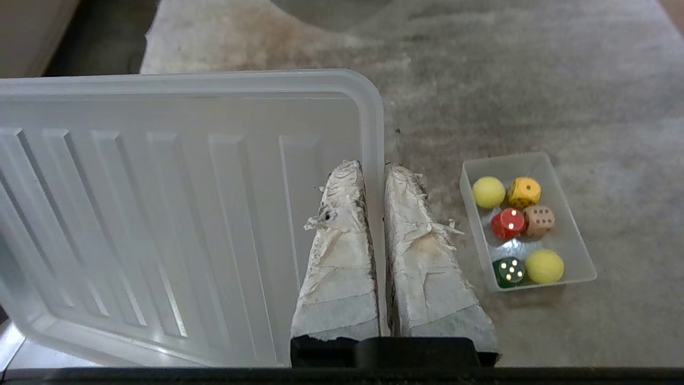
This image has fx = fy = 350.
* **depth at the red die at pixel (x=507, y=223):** 68 cm
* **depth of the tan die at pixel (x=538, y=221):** 68 cm
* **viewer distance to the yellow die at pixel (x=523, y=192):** 71 cm
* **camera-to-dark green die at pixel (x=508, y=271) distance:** 64 cm
